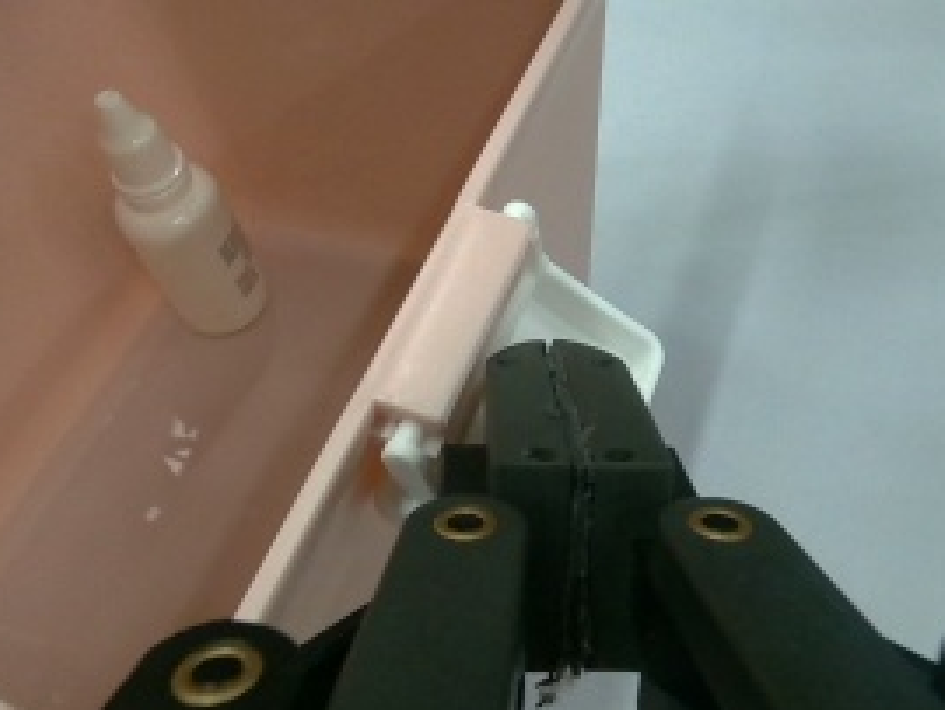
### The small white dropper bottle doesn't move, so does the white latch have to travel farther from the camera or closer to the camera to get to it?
Farther

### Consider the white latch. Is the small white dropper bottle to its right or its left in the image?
Left

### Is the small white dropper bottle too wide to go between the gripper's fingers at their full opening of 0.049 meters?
No

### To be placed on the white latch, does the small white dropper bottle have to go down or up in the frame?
Down

